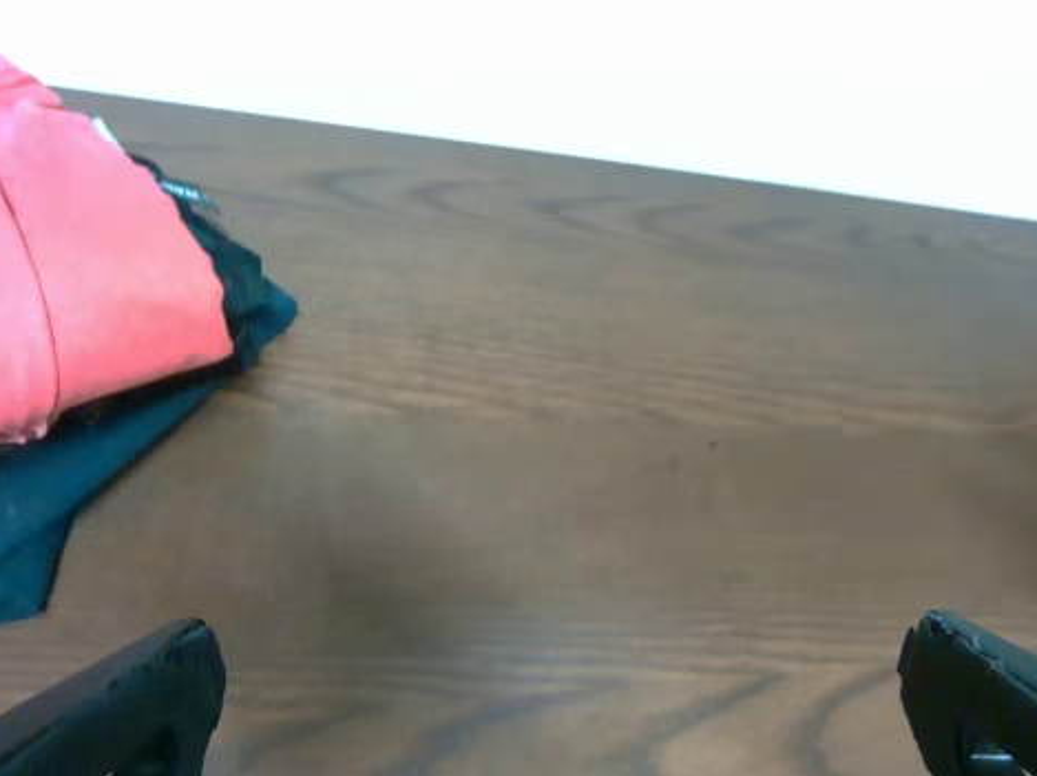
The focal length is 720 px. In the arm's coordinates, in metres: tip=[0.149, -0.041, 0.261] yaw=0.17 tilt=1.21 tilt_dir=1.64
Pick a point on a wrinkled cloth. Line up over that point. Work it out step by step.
Wrinkled cloth: pixel (36, 286)
Spot straight below the gripper: below the picture
Error right in the picture ≈ -0.184 m
Error up in the picture ≈ 0.188 m
Picture right, in the arm's axes = (cos(yaw), sin(yaw)) = (cos(0.17), sin(0.17)) = (0.986, 0.169)
Picture up, in the arm's axes = (-sin(yaw), cos(yaw)) = (-0.169, 0.986)
Move = error right × picture right + error up × picture up = -0.184 × (0.986, 0.169) + 0.188 × (-0.169, 0.986) = (-0.213, 0.154) m
Target = tip + move = (0.149, -0.041) + (-0.213, 0.154) = (-0.064, 0.113) m
Length of the move = √((-0.213)² + 0.154²) = 0.263 m
Already lined up (within 0.02 m)? 0.263 ≥ 0.02, so no
